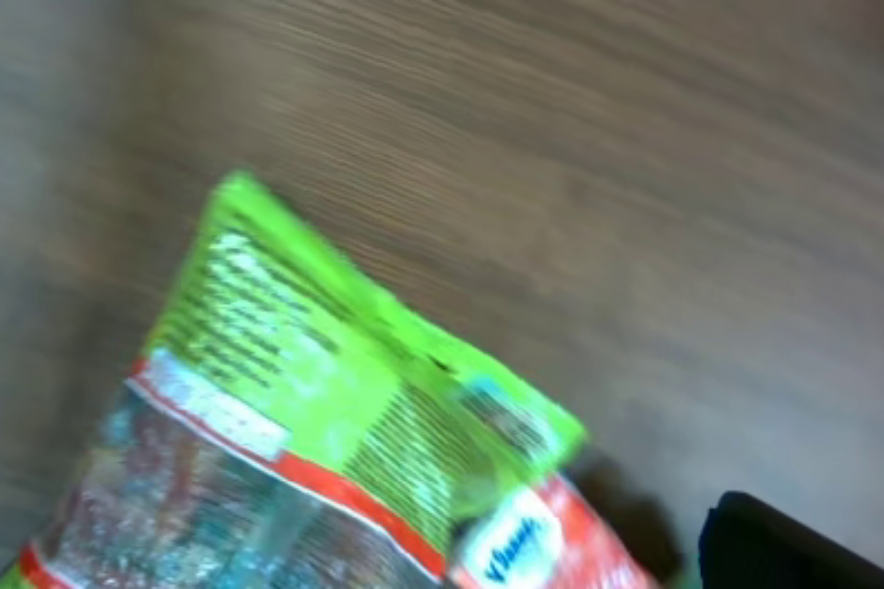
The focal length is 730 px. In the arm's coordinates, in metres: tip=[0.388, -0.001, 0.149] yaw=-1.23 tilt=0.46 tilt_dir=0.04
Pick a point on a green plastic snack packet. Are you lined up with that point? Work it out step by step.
Green plastic snack packet: pixel (321, 431)
Where the gripper would land: (280, 382)
Offset right in the image: about 0.012 m
Offset up in the image: about -0.015 m
Image right, in the arm's axes = (cos(yaw), sin(yaw)) = (cos(-1.23), sin(-1.23)) = (0.334, -0.942)
Image up, in the arm's axes = (-sin(yaw), cos(yaw)) = (0.942, 0.334)
Move = offset right * image right + offset up * image up = 0.012 * (0.334, -0.942) + (-0.015) * (0.942, 0.334) = (-0.010, -0.016) m
Target = tip + move = (0.388, -0.001) + (-0.010, -0.016) = (0.378, -0.017) m
Length of the move = sqrt((-0.010)^2 + (-0.016)^2) = 0.019 m
Lined up (within 0.02 m)? 0.019 < 0.02, so yes
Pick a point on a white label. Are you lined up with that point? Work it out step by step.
White label: pixel (518, 543)
Where the gripper would land: (280, 382)
Offset right in the image: about 0.081 m
Offset up in the image: about -0.057 m
Image right, in the arm's axes = (cos(yaw), sin(yaw)) = (cos(-1.23), sin(-1.23)) = (0.334, -0.942)
Image up, in the arm's axes = (-sin(yaw), cos(yaw)) = (0.942, 0.334)
Move = offset right * image right + offset up * image up = 0.081 * (0.334, -0.942) + (-0.057) * (0.942, 0.334) = (-0.027, -0.095) m
Target = tip + move = (0.388, -0.001) + (-0.027, -0.095) = (0.361, -0.096) m
Length of the move = sqrt((-0.027)^2 + (-0.095)^2) = 0.099 m
Lined up (within 0.02 m)? 0.099 >= 0.02, so no
